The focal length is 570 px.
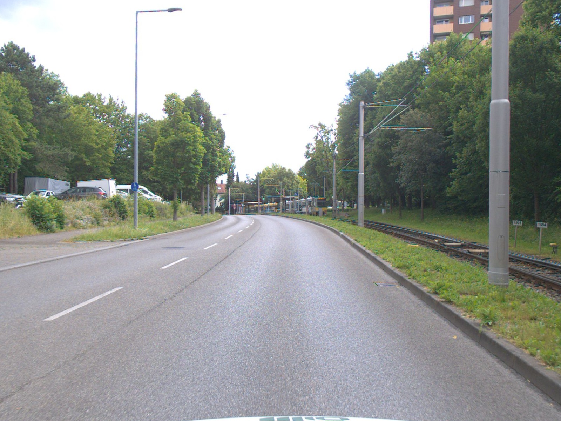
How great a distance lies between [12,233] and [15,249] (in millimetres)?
4989

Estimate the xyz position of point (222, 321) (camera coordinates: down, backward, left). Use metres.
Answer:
(1.40, -7.45, 0.77)

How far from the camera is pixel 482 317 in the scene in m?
7.00

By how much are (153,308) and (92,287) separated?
8.33ft

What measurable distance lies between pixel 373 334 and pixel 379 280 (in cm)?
504

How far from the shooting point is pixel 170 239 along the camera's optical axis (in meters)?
25.7

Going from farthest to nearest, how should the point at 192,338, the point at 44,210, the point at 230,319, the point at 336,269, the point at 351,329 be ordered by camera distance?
the point at 44,210, the point at 336,269, the point at 230,319, the point at 351,329, the point at 192,338

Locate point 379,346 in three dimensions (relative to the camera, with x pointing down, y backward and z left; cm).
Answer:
(144, -629, -110)

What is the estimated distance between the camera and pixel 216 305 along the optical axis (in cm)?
871

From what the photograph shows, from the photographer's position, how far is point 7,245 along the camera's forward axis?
20349 mm

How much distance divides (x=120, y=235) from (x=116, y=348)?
18650mm

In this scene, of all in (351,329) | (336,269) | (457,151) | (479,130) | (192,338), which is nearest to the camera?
(192,338)

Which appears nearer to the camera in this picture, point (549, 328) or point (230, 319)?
point (549, 328)

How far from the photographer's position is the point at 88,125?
71843 millimetres

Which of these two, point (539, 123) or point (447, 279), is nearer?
point (447, 279)

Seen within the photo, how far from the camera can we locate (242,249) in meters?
19.2

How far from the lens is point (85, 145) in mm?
68301

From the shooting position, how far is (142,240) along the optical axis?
79.9 ft

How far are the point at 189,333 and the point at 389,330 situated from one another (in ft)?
8.09

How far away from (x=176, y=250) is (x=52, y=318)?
38.2 ft

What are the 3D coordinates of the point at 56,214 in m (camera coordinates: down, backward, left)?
(0.21, -27.60, 10.95)

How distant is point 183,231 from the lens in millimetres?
32648
